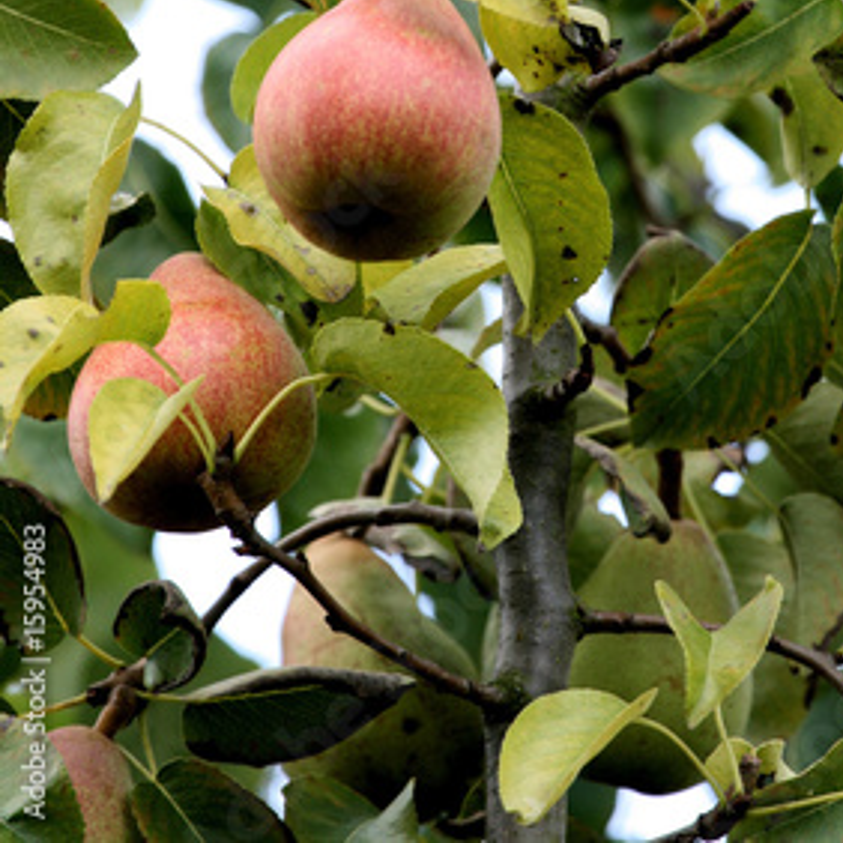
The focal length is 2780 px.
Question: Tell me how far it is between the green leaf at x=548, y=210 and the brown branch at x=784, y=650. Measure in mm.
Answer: It comes to 168 millimetres.

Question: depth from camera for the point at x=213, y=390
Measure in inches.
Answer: The point at x=213, y=390 sits about 31.5 inches away.

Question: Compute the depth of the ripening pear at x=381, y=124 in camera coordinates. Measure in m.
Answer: Close to 0.735 metres.

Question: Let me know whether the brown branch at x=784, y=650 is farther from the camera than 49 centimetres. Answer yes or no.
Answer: yes

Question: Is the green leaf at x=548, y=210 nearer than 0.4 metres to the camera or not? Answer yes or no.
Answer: no

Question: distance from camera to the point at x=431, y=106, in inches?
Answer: Its depth is about 29.2 inches.

